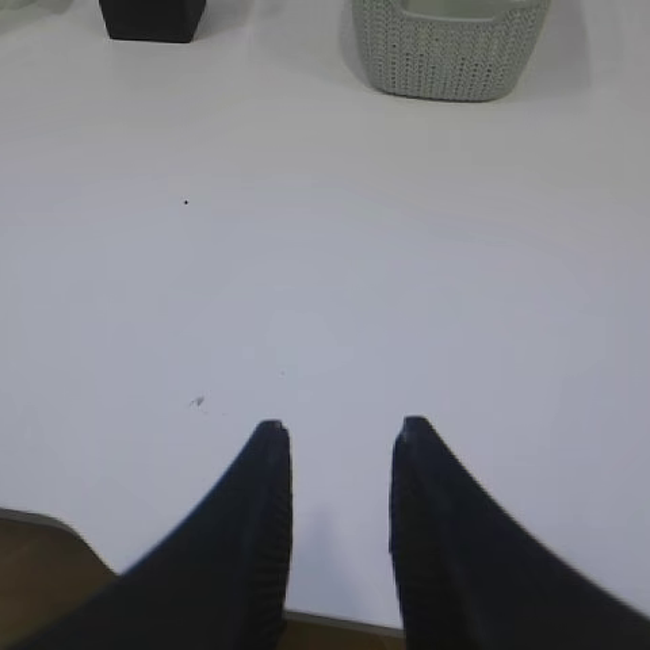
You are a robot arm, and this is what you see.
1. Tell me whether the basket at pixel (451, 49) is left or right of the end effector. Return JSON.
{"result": "right"}
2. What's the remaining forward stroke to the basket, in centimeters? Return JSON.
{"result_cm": 41.8}
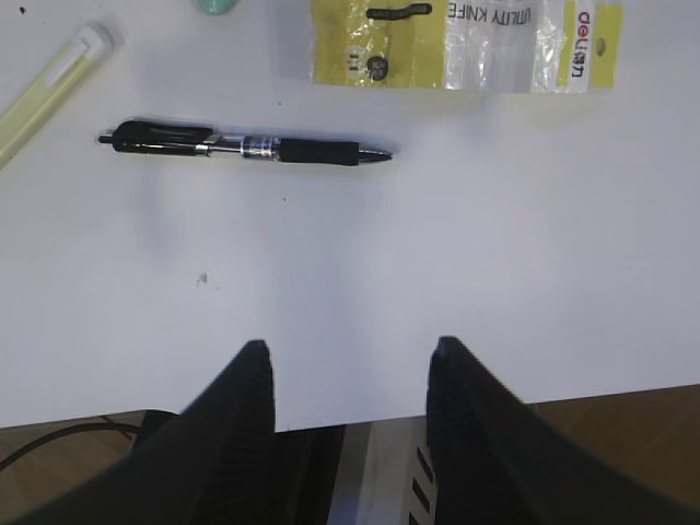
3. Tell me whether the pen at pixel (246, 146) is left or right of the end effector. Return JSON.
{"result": "left"}
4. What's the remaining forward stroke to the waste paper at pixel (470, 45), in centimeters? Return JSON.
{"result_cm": 14.7}
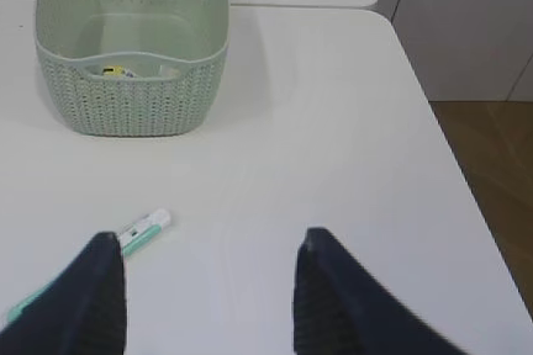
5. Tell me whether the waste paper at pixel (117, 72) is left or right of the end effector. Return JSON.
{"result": "left"}
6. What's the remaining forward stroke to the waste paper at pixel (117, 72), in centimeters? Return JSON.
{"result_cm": 31.4}
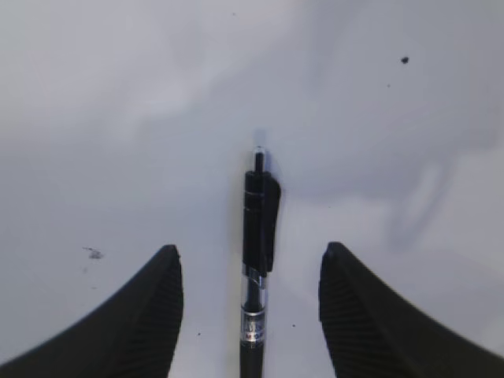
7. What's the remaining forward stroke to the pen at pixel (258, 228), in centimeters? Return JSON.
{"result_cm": 4.4}
